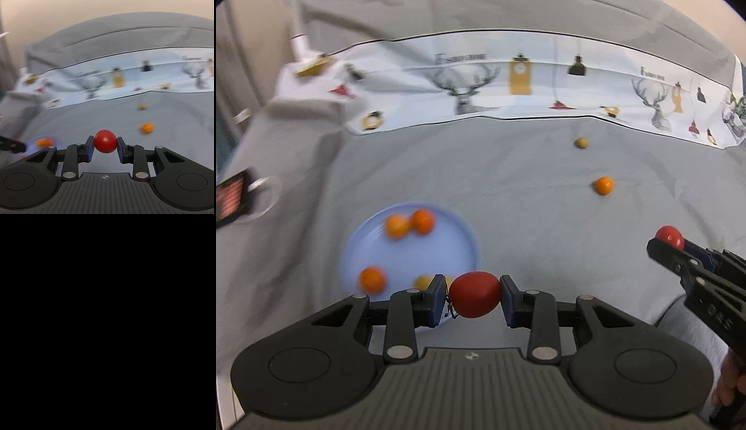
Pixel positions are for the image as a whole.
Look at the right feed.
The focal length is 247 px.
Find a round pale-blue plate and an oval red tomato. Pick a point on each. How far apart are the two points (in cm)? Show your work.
Round pale-blue plate: pixel (428, 252), depth ~ 35.3 cm
Oval red tomato: pixel (475, 294), depth ~ 13.2 cm
Gap in the image plane ~ 6.8 cm
Depth gap = 35.3 - 13.2 = 22.1 cm
Total distance = sqrt(gap in the image plane**2 + depth gap**2) = sqrt(6.8**2 + 22.1**2) = 23.1 cm
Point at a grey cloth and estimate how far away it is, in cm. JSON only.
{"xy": [514, 199], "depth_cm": 42.0}
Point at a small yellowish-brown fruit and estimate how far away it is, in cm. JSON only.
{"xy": [581, 143], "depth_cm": 48.9}
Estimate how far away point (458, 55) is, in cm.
50.6
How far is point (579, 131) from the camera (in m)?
0.517
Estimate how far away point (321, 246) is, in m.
0.348
